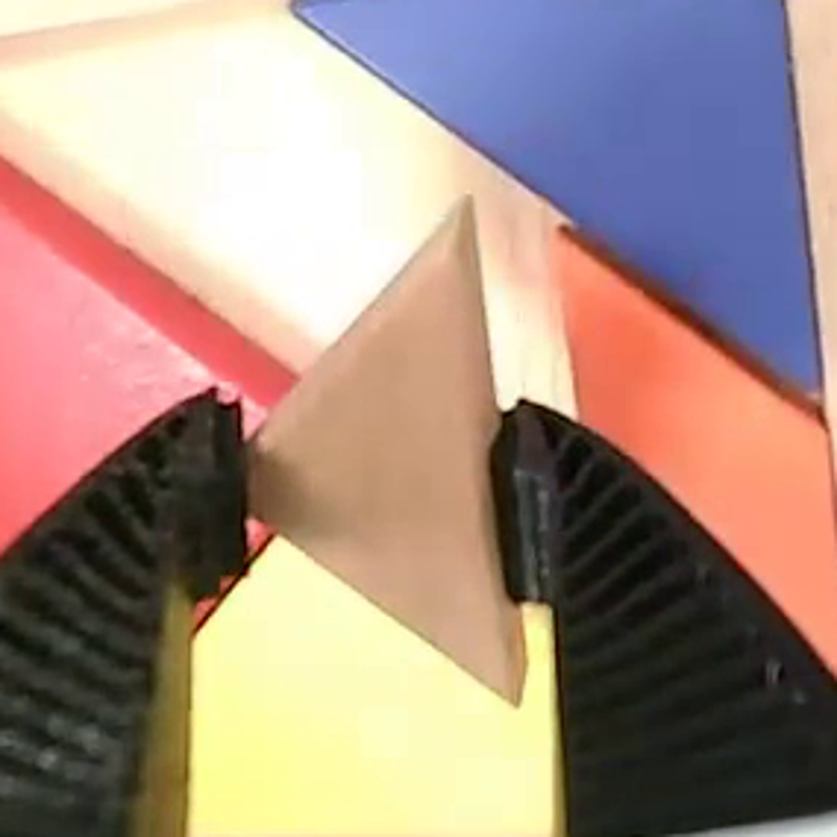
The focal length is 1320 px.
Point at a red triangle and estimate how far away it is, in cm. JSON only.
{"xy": [16, 289], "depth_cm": 15.5}
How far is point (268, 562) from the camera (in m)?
0.159
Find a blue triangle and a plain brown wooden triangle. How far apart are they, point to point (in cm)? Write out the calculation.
Blue triangle: at (635, 69), depth ≈ 13.6 cm
Plain brown wooden triangle: at (397, 447), depth ≈ 12.1 cm
Gap across the image ≈ 4.4 cm
Depth gap = 13.6 - 12.1 = 1.5 cm
Distance = √(gap across the image² + depth gap²) = √(4.4² + 1.5²) = 4.6 cm
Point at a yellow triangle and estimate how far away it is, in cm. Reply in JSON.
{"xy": [342, 735], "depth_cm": 16.4}
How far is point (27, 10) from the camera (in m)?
0.146
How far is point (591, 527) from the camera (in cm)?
11.2
